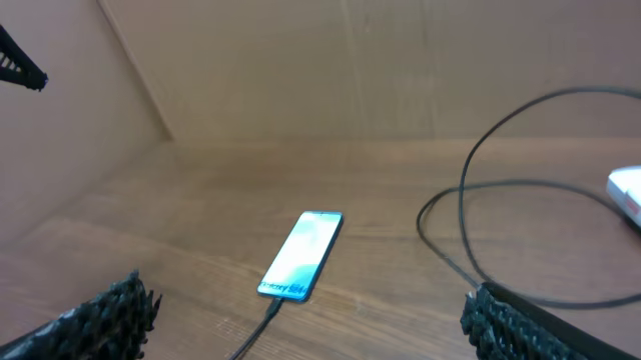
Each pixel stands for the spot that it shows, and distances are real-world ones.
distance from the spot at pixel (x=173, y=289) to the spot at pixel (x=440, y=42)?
57.7 centimeters
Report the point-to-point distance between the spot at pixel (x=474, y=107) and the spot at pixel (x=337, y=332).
44.4 centimeters
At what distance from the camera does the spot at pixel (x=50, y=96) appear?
84.3 centimeters
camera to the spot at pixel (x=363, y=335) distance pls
34.5 centimeters
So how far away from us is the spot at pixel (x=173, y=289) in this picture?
48.4 centimeters
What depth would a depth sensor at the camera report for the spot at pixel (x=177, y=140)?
106.2 centimeters
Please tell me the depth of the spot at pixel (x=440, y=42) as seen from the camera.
53.8 centimeters
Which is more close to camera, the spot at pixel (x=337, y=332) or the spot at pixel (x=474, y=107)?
the spot at pixel (x=337, y=332)
